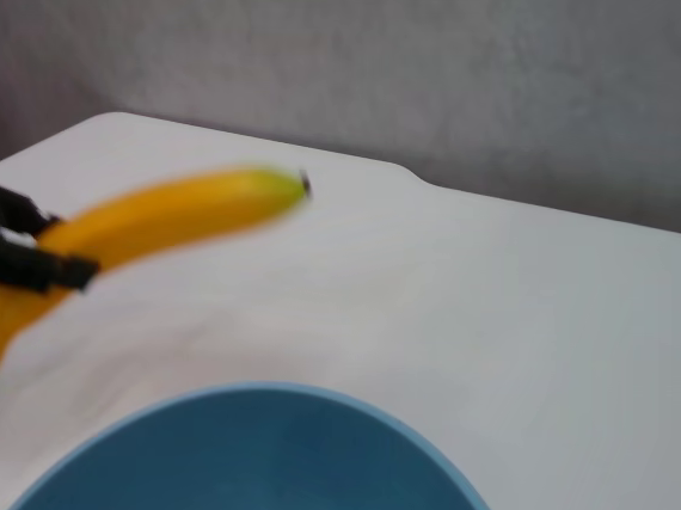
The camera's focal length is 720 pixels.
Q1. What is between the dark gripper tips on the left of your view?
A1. A banana.

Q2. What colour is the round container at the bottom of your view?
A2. The round container is blue.

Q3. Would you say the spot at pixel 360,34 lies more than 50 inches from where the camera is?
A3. nope

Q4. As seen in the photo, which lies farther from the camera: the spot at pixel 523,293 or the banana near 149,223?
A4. the spot at pixel 523,293

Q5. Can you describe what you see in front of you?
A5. I see a pale, smooth surface with a grey backdrop behind it. A yellow banana is at the left by the dark tips of a gripper, and part of a round blue container shows at the bottom.

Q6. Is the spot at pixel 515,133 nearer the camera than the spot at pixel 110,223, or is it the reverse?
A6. the spot at pixel 110,223

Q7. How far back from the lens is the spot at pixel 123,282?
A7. 21.0 inches

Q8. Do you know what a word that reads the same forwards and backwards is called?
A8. It is called a palindrome.

